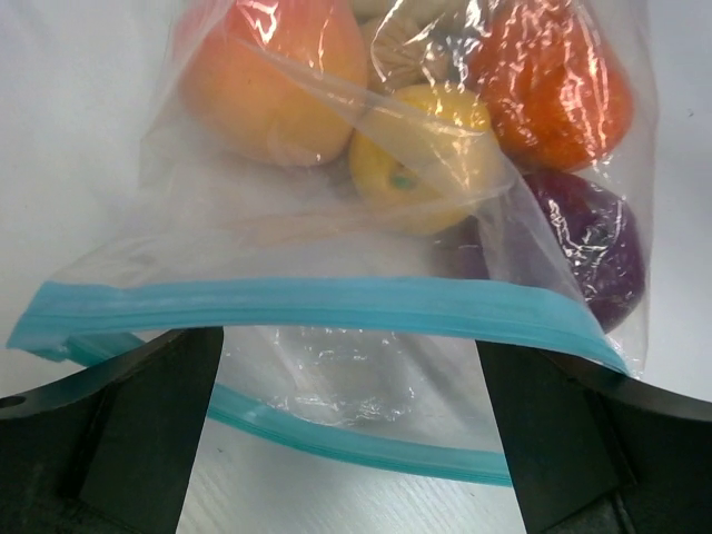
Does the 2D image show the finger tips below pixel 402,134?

yes

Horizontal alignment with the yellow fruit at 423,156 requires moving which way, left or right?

right

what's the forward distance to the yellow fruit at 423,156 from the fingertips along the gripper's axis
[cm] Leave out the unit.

7.1

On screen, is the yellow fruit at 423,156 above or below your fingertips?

above

